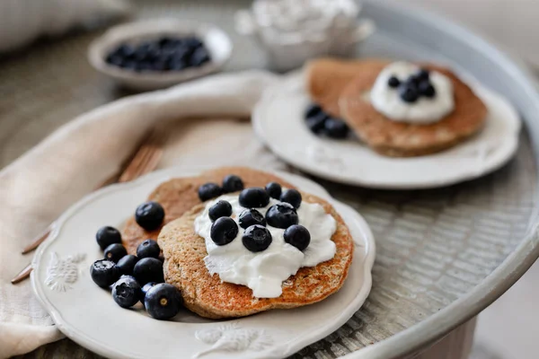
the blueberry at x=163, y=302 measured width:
0.019 metres
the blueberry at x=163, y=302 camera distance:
0.496 metres
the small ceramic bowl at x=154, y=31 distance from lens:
0.880 metres
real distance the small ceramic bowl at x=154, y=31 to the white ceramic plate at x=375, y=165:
0.315 metres
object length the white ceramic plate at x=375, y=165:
0.183 metres
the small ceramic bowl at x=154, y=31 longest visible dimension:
0.130 metres
